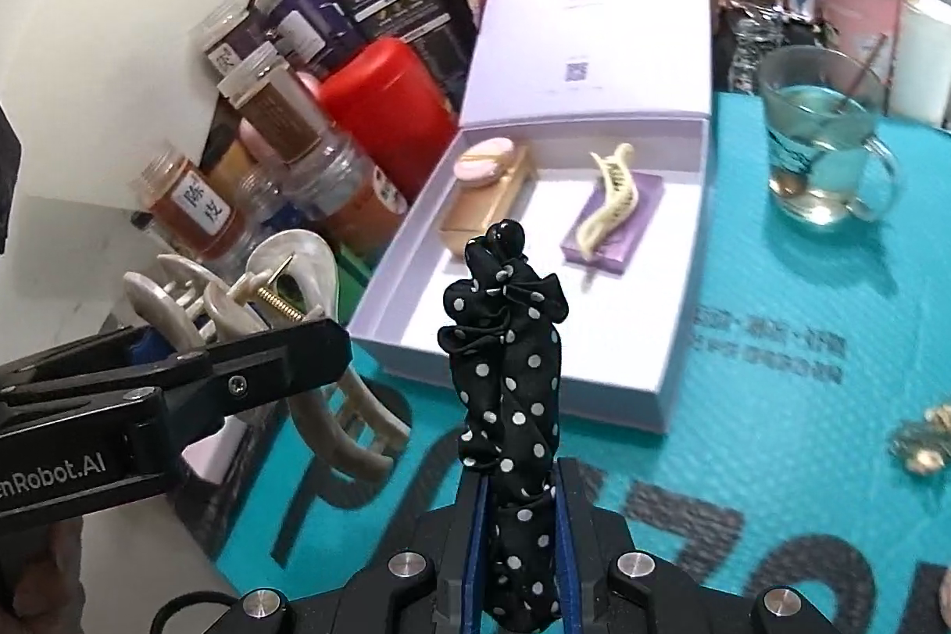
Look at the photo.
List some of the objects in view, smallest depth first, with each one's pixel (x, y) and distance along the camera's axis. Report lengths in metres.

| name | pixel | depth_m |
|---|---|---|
| cream banana hair clip | [174, 306] | 0.133 |
| cream banana hair clip | [330, 420] | 0.150 |
| glass mug | [823, 109] | 0.256 |
| spice jar | [170, 188] | 0.311 |
| cream banana hair clip | [621, 199] | 0.322 |
| purple box | [614, 255] | 0.327 |
| spice jar | [318, 167] | 0.365 |
| red container | [385, 97] | 0.369 |
| spice jar | [259, 195] | 0.401 |

